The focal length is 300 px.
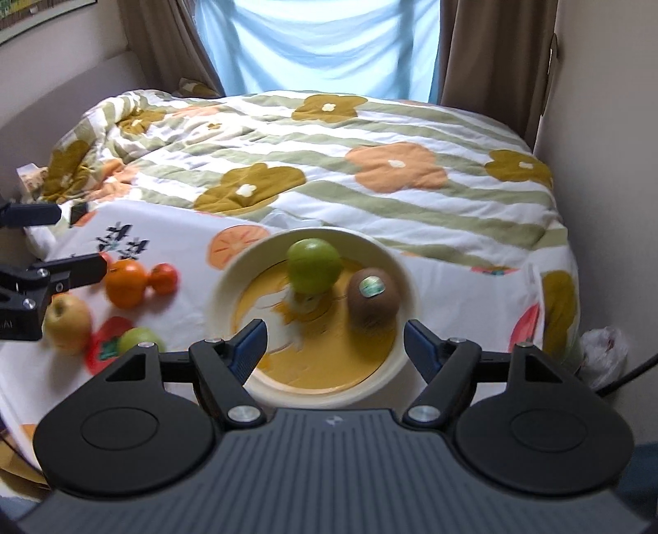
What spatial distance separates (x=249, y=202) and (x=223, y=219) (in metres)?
0.345

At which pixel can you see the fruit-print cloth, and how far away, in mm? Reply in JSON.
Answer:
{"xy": [165, 230], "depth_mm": 409}

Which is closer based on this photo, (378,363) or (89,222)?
(378,363)

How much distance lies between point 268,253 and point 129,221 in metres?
0.290

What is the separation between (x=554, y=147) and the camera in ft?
3.043

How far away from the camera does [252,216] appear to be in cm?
67.4

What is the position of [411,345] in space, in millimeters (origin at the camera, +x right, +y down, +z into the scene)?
(33, 38, 119)

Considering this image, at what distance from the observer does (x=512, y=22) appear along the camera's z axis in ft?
2.727

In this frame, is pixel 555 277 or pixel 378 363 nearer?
pixel 378 363

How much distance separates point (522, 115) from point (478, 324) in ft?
4.221

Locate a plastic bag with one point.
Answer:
(603, 349)

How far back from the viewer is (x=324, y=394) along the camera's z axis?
238 millimetres

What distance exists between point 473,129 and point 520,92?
1.355 ft

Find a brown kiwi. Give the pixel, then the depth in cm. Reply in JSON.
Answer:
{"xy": [373, 298], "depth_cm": 26.8}

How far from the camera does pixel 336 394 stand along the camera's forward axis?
23.7cm

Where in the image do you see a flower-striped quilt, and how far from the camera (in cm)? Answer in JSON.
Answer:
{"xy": [329, 164], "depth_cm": 82.6}

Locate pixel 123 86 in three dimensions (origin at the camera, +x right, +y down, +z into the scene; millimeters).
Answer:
(-1160, -924, 1221)

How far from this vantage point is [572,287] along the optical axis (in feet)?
1.603

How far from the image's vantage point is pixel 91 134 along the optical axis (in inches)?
33.07

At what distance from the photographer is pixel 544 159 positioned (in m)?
1.029

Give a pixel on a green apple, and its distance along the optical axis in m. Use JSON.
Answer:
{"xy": [315, 265], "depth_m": 0.292}

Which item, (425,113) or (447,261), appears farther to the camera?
(425,113)

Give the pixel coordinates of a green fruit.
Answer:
(138,339)
